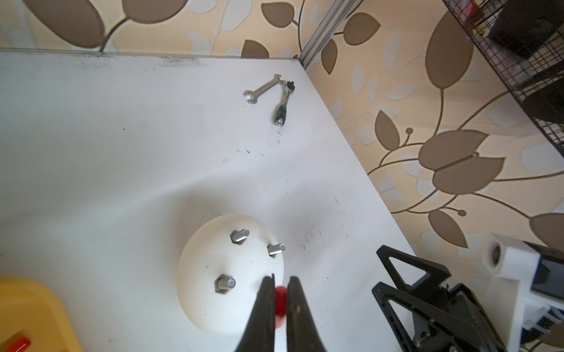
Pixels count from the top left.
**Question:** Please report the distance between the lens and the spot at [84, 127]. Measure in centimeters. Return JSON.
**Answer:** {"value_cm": 25.9}

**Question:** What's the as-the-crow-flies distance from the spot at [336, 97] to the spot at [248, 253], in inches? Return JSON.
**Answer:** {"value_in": 22.6}

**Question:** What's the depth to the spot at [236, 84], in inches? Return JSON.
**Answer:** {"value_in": 16.9}

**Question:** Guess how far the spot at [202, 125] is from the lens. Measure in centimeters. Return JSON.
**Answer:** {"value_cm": 35.0}

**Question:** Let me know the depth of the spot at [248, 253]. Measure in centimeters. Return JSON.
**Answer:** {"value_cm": 19.4}

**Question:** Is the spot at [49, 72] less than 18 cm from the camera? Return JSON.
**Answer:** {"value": false}

